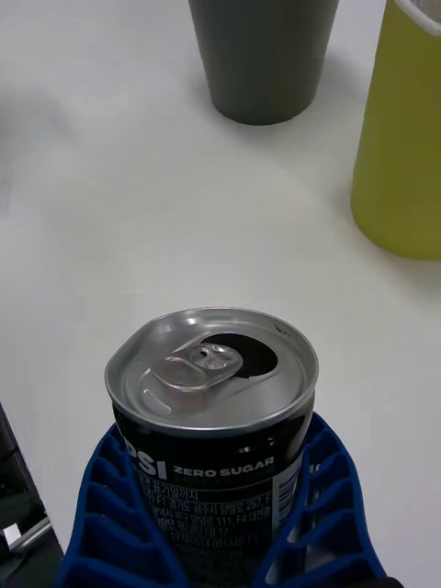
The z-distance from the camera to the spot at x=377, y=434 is 32.0 centimeters.
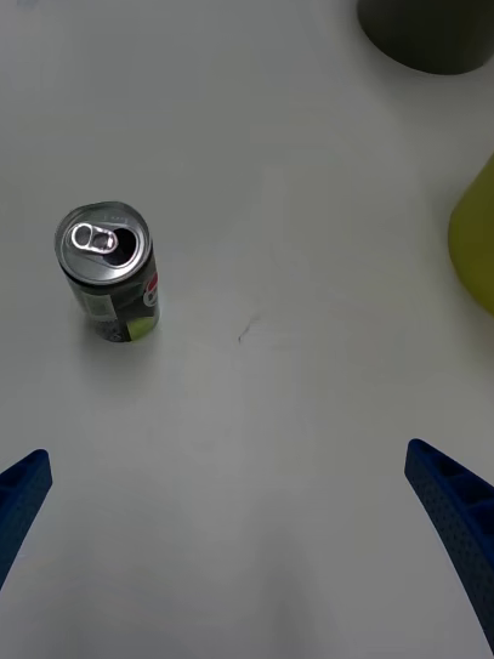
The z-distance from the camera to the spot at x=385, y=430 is 34.6 centimeters.
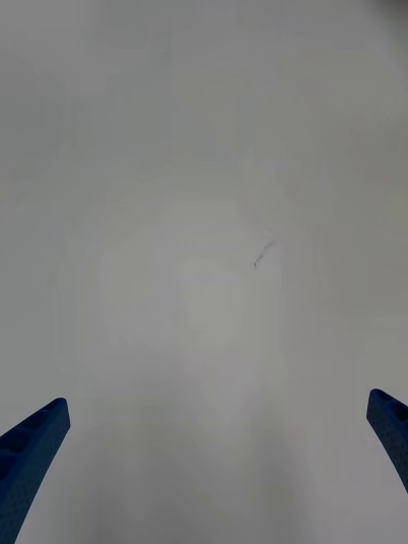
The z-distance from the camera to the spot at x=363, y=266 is 33.5 centimeters.
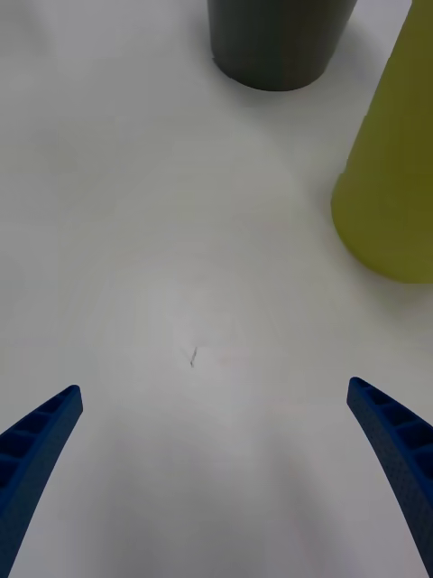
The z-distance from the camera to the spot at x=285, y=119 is 41.5 centimeters.
